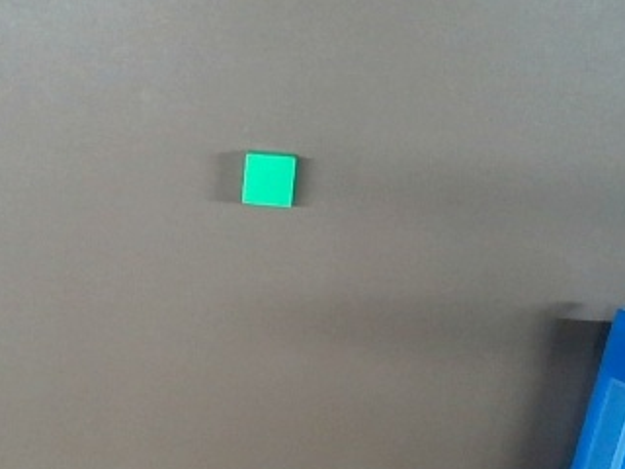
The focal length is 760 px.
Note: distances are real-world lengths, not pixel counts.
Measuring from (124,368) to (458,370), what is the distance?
0.266 metres

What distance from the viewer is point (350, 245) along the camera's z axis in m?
0.587

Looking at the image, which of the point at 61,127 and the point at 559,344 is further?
the point at 559,344

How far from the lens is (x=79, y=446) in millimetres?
600

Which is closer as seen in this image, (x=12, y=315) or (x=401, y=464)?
(x=12, y=315)

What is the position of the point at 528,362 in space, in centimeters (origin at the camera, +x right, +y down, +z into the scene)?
(16.8, 10.2, 61.6)

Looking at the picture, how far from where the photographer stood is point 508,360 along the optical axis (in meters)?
0.615

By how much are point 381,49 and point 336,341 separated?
22.1 cm

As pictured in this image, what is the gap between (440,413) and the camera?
61.9cm

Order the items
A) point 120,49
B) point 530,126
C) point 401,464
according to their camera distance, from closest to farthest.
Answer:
1. point 120,49
2. point 530,126
3. point 401,464

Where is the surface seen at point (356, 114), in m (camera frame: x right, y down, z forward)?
(0.030, -0.087, 0.569)

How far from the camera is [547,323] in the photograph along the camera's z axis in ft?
2.005

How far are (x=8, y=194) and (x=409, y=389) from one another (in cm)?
34.9

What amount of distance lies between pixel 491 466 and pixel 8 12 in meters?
0.515

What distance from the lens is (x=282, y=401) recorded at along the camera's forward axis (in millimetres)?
607

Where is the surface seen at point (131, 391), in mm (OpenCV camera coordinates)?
(-146, 127, 595)

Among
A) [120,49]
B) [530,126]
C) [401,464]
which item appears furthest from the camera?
[401,464]

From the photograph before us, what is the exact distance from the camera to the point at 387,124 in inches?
22.52

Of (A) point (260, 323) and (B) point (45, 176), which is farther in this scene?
(A) point (260, 323)

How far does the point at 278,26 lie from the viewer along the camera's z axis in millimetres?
552

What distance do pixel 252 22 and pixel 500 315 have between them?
29.1 cm

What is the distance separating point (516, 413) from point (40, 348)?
1.268 feet

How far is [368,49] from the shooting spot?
0.561 m
